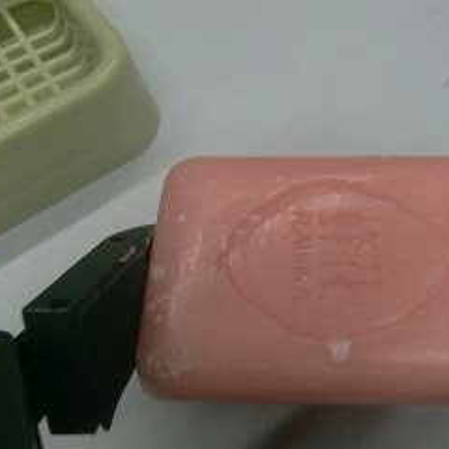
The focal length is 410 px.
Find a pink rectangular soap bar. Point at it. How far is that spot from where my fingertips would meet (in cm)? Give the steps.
Where the fingertips would meet: at (319, 251), depth ≈ 11.4 cm
Pink rectangular soap bar: at (337, 292), depth ≈ 7.1 cm
Ahead = object depth − fingertip depth = 7.1 − 11.4 = -4.3 cm
Right of the fingertips ≈ 0.0 cm
Down from the fingertips ≈ 0.4 cm
Straight-line distance = √(ahead² + right² + down²) = √((-4.3)² + 0.0² + 0.4²) = 4.3 cm
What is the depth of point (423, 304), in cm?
7.1
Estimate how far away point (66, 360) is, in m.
0.063
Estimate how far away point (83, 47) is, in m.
0.145
